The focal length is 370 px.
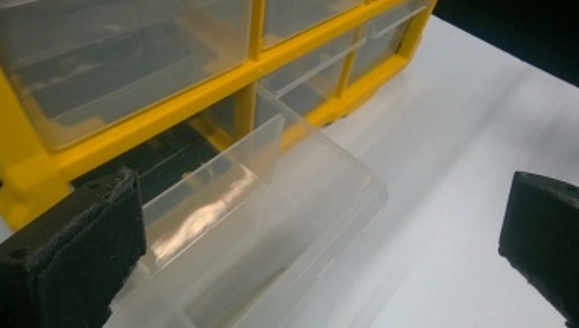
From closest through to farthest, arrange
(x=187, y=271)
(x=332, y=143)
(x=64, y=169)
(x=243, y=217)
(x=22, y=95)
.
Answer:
(x=22, y=95), (x=64, y=169), (x=332, y=143), (x=187, y=271), (x=243, y=217)

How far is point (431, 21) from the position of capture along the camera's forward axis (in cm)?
52.9

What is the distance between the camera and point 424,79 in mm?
436

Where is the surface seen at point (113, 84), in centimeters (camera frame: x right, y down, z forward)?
(-7.6, -3.4, 15.6)

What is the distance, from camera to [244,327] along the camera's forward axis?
0.140 metres

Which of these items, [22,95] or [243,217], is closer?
[22,95]

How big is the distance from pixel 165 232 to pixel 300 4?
157 mm

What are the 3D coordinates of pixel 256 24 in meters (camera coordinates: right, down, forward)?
(-0.018, -0.077, 0.199)

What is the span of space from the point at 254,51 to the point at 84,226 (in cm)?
16.7

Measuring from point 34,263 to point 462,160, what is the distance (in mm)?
371

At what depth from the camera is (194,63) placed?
7.23 inches

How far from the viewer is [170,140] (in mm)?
290

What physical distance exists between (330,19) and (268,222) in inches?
6.22

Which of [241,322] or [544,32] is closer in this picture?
[241,322]

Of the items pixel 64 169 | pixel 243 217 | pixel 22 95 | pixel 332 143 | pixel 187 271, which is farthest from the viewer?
pixel 243 217

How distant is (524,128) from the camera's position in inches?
15.89

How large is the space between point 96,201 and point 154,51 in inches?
4.38

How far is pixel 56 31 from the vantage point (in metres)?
0.125

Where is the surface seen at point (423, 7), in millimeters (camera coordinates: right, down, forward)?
(131, -153, 355)

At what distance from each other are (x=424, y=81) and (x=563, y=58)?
1.153 feet

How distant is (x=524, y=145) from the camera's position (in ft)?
1.268

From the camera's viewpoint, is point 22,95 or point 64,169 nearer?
point 22,95

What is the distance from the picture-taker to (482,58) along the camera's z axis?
48.4 cm
